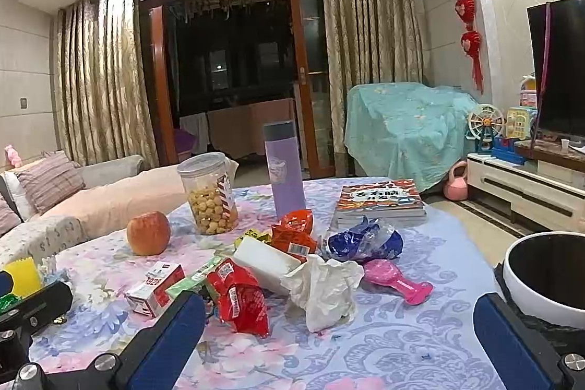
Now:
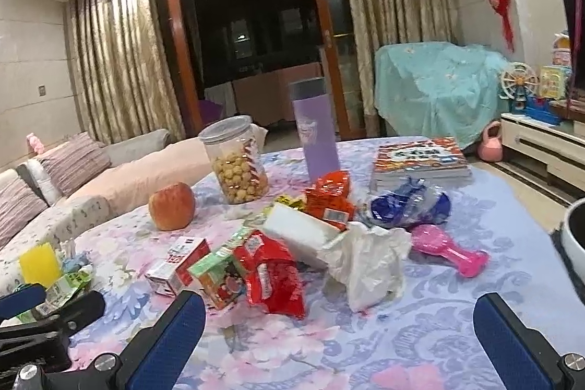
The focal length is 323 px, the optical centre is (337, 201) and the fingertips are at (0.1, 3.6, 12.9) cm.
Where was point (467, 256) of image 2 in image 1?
[413, 287]
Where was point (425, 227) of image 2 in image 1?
[377, 261]
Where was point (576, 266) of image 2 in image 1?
[513, 295]
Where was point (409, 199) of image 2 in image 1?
[363, 236]
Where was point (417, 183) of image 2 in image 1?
[372, 222]
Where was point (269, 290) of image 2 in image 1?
[237, 311]
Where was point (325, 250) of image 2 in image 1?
[287, 278]
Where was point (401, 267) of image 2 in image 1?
[353, 295]
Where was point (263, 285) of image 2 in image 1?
[233, 305]
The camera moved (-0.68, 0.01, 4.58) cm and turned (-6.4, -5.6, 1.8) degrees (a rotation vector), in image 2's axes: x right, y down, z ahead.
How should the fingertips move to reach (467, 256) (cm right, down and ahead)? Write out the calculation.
Same point in image 1: (413, 287)
Lens distortion: too large to triangulate
Depth by eye ≈ 29.1 cm
Right of the camera ≈ 12.5 cm
Down from the camera ≈ 5.3 cm
From the fingertips = (right, down, depth) - fingertips = (12.5, 5.3, 29.1) - (0.1, 3.6, 12.9) = (12.4, 1.7, 16.2) cm
Would closing now pinch that exact spot? no
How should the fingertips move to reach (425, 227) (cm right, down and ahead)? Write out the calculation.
Same point in image 1: (377, 261)
Lens distortion: too large to triangulate
Depth by eye ≈ 34.1 cm
Right of the camera ≈ 9.5 cm
Down from the camera ≈ 2.8 cm
From the fingertips = (right, down, depth) - fingertips = (9.5, 2.8, 34.1) - (0.1, 3.6, 12.9) = (9.4, -0.8, 21.2) cm
Would closing now pinch that exact spot? no
